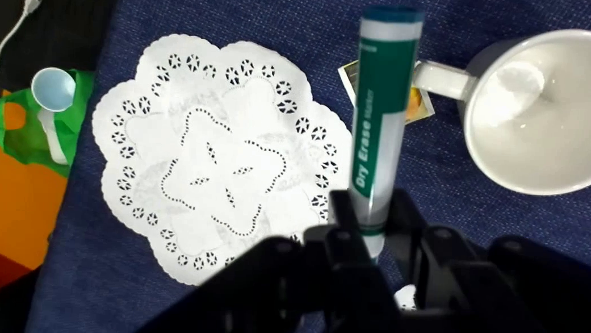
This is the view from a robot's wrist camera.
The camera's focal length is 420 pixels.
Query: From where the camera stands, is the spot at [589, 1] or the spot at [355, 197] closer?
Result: the spot at [355, 197]
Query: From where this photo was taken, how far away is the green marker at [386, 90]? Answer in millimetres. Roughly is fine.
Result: 133mm
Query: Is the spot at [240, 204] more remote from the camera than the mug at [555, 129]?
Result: yes
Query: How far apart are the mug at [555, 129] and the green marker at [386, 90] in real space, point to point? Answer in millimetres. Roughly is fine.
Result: 208mm
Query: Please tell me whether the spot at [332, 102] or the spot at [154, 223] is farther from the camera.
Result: the spot at [154, 223]
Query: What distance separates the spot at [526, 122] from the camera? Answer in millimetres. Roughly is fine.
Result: 305mm
